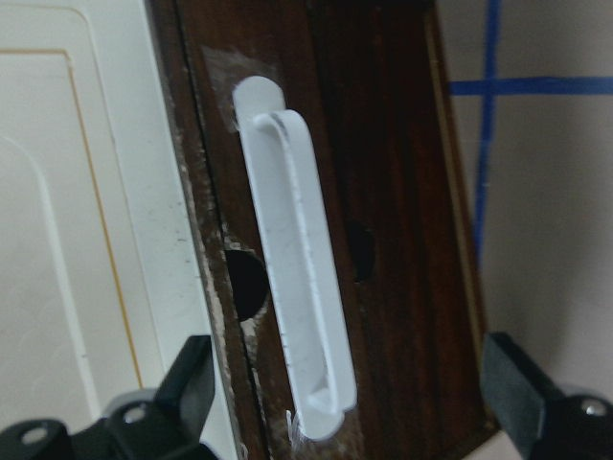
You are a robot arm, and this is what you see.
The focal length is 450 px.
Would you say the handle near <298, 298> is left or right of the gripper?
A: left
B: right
A
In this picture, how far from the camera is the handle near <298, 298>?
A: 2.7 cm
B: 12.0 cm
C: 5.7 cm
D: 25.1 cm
D
